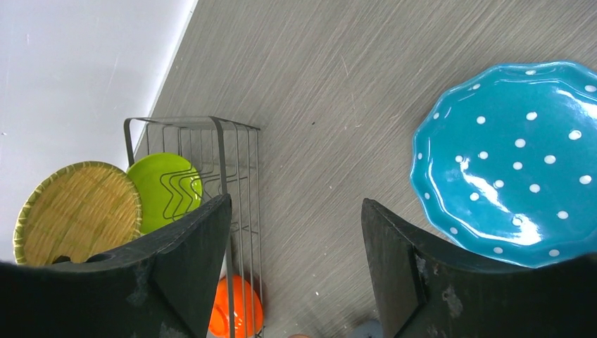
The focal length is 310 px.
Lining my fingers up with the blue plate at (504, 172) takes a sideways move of 21 cm right.
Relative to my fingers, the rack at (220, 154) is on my left.
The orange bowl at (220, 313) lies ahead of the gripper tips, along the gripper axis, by 5 cm.
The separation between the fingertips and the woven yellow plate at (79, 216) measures 39 cm.
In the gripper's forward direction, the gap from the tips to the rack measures 18 cm.
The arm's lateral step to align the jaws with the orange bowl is 13 cm left.
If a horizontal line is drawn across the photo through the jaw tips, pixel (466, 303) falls below it.
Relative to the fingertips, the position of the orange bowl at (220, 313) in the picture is lower.
